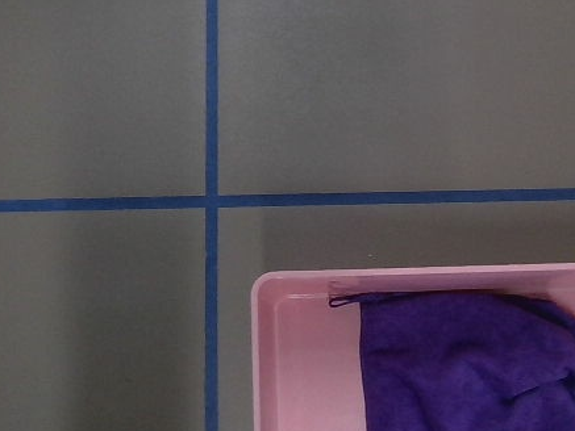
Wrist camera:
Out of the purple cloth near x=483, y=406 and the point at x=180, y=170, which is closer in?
purple cloth near x=483, y=406

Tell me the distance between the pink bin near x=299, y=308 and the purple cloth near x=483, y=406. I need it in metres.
0.156

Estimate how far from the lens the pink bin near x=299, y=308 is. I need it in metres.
0.479

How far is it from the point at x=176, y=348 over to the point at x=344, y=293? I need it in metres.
0.137

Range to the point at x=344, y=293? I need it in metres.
0.466

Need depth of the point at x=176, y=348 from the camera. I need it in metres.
0.479

